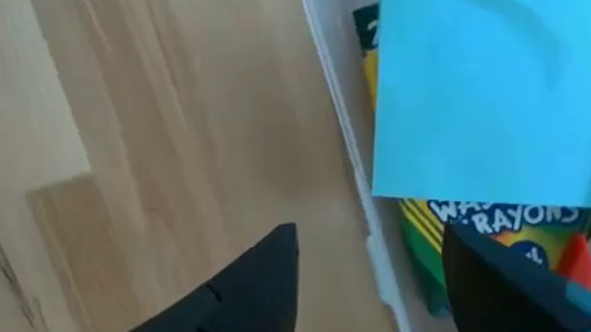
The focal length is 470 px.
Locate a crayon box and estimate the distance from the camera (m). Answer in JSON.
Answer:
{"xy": [498, 226], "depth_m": 0.152}

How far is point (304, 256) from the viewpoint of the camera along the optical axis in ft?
0.636

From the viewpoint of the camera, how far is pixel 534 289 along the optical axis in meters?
0.069

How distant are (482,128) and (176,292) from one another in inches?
5.52

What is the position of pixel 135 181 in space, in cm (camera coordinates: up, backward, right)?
(-0.6, -19.6, -6.4)

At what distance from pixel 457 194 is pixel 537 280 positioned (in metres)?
0.076

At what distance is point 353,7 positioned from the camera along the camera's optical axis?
177mm

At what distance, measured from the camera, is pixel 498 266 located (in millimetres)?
78

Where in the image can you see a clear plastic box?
(340, 104)

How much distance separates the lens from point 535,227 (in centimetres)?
15.0

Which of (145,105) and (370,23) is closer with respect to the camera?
(370,23)

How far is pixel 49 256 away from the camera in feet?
0.674

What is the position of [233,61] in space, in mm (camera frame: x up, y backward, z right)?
(41, -185, -24)

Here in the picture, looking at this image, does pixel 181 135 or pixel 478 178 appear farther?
pixel 181 135

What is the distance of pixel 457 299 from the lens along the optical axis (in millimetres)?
94

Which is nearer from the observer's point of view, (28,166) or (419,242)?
(419,242)

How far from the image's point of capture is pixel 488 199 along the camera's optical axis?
0.476ft

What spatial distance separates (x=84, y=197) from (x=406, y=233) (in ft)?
0.432

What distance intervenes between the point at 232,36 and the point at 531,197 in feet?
0.403
